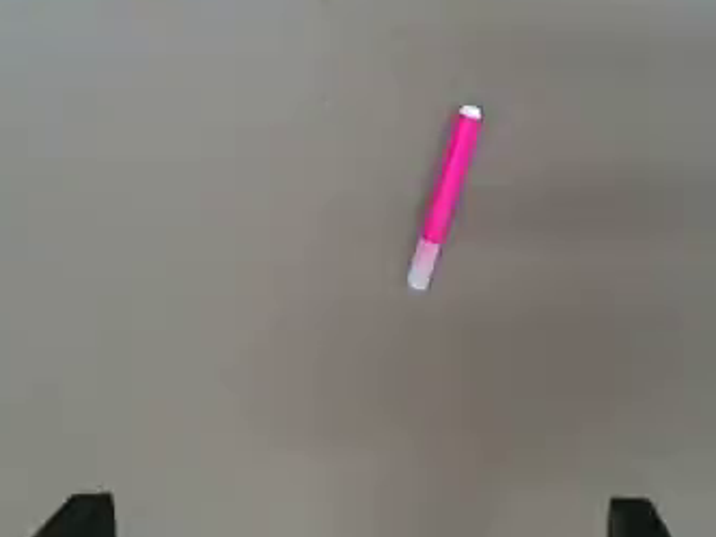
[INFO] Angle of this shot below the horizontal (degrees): 71 deg
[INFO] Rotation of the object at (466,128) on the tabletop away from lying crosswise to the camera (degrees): 75 deg
